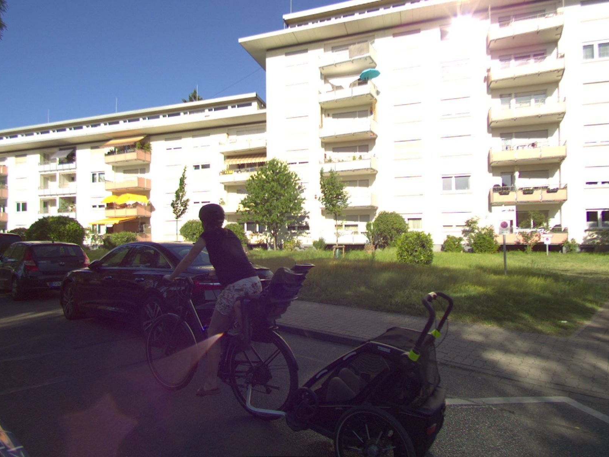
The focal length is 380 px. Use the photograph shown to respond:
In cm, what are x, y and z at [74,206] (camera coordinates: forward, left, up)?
(4348, 2722, 252)

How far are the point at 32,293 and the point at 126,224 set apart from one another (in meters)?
30.2

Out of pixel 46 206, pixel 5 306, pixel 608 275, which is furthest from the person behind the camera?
pixel 46 206

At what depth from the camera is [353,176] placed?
29379 mm

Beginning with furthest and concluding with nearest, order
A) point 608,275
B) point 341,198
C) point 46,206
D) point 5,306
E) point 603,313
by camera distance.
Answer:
point 46,206, point 341,198, point 608,275, point 5,306, point 603,313

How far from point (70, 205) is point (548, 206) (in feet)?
156

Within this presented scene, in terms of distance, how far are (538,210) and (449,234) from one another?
5973 mm

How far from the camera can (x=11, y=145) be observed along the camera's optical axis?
47.5 metres

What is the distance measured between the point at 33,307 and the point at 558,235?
91.2 feet

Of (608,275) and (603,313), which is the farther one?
(608,275)

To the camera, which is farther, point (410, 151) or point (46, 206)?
point (46, 206)

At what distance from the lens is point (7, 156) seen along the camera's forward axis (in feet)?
145

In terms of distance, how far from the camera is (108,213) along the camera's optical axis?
1536 inches

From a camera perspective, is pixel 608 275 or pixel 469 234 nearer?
pixel 608 275

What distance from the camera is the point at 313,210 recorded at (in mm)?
31684

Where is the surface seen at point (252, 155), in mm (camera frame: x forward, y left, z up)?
(34029, 4743, 6341)

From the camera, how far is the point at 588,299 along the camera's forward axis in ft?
26.9

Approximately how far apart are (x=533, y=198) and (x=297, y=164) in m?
17.3

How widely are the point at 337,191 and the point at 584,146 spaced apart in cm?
1875

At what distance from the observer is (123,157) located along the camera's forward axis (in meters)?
38.0

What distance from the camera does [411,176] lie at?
29488 mm

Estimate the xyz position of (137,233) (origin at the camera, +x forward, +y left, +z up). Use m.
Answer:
(39.49, 17.72, -0.54)

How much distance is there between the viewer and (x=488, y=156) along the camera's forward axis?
92.0ft
